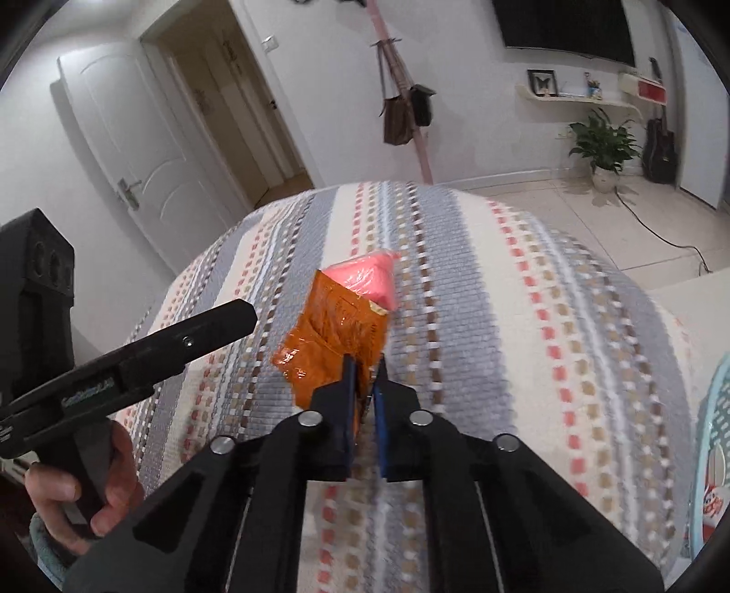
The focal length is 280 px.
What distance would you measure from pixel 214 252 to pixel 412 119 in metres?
1.177

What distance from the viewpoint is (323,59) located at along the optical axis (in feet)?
3.629

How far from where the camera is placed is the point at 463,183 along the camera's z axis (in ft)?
5.251

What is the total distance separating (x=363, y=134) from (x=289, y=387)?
1624 mm

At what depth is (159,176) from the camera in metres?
1.217

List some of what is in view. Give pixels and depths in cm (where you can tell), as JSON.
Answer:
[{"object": "orange wrapper", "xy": [336, 338]}, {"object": "striped blanket", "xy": [524, 292], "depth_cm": 15.4}, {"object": "blue basket", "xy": [712, 456]}, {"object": "pink packet", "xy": [371, 275], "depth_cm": 17.6}]

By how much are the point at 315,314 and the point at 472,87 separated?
1.654 meters

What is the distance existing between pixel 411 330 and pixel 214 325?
0.361ft

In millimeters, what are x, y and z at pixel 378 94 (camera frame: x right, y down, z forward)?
(73, -1110, 1250)

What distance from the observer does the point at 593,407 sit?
0.316 ft

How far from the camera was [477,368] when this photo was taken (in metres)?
0.138

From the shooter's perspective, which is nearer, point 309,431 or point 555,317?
point 309,431

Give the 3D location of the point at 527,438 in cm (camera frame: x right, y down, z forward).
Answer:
(7.6, 6.7, 10.4)

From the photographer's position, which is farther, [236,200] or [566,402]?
[236,200]

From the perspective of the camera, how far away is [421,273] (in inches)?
7.61

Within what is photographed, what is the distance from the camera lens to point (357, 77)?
1.183 meters

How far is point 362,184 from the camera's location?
308 mm

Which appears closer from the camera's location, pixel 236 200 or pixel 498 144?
pixel 498 144
